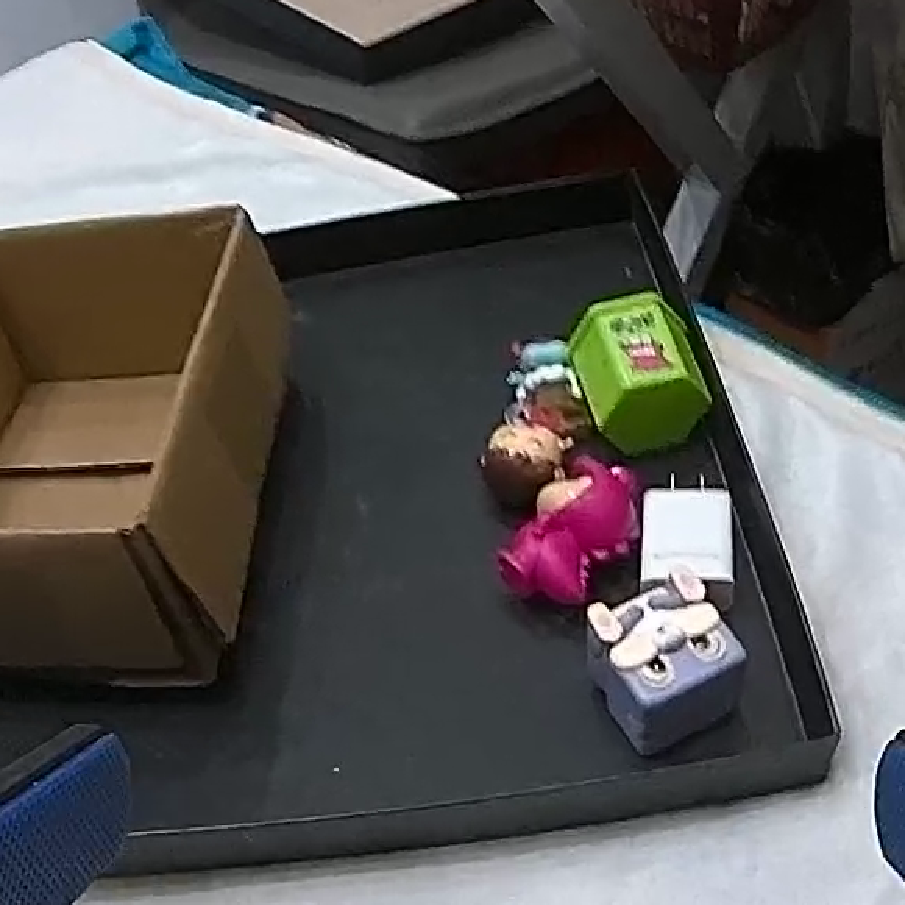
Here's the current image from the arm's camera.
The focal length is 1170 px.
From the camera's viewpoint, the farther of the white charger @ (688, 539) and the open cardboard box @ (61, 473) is the open cardboard box.
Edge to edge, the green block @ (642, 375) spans 0.053 metres.
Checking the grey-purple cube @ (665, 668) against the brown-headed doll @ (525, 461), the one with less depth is the grey-purple cube.
